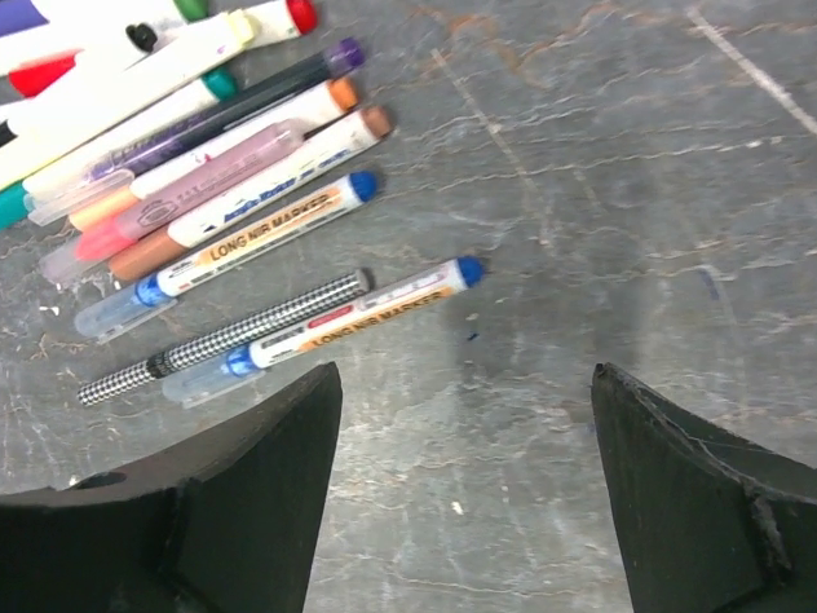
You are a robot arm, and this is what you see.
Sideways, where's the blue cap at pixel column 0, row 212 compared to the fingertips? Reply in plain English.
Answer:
18.7 cm left to line up with the blue cap at pixel column 0, row 212.
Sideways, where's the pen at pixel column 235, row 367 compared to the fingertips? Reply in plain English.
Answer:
8.9 cm left to line up with the pen at pixel column 235, row 367.
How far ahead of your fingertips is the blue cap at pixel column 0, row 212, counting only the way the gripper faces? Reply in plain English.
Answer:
About 8.9 cm, forward only.
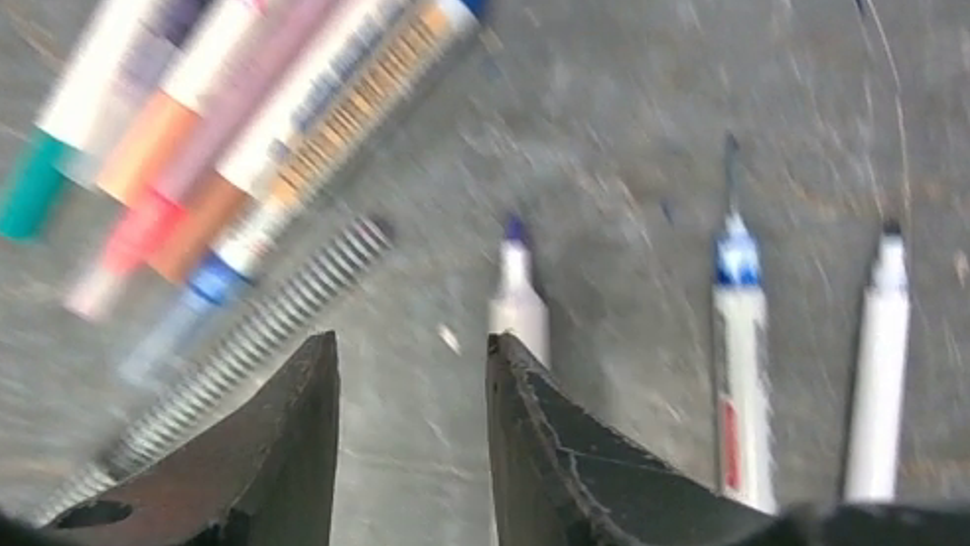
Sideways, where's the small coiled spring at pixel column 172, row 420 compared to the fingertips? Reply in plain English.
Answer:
6.4 cm left to line up with the small coiled spring at pixel column 172, row 420.
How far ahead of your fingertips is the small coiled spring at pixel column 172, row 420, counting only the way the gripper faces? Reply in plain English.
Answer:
About 2.7 cm, forward only.
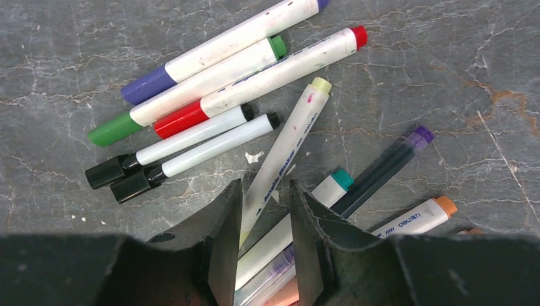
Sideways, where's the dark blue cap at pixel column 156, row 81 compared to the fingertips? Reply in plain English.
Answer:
6.0 cm left to line up with the dark blue cap at pixel column 156, row 81.
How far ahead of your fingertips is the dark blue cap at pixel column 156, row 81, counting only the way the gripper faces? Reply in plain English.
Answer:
About 4.5 cm, forward only.
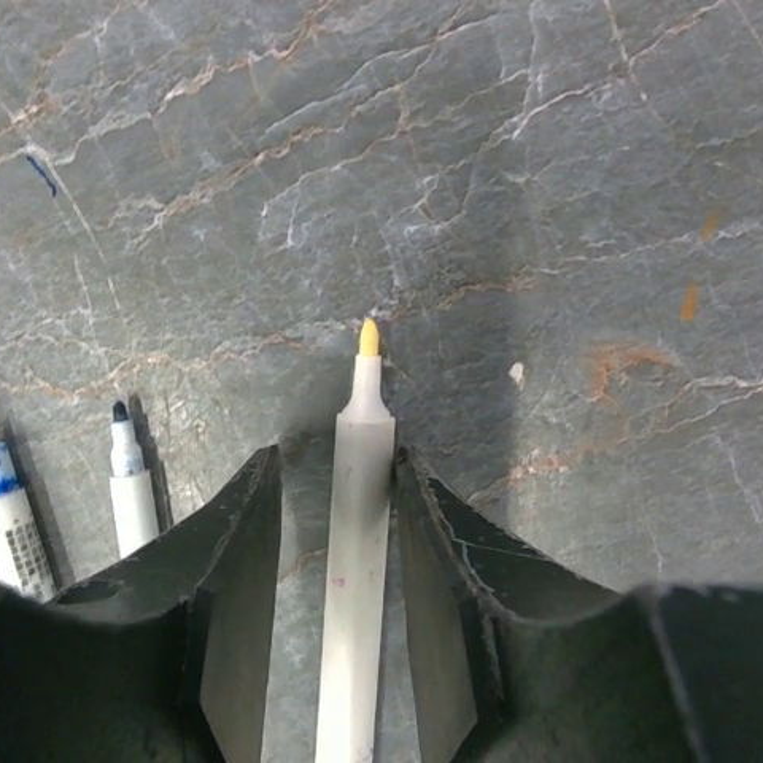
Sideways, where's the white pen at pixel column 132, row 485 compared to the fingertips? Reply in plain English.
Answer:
4.6 cm left to line up with the white pen at pixel column 132, row 485.
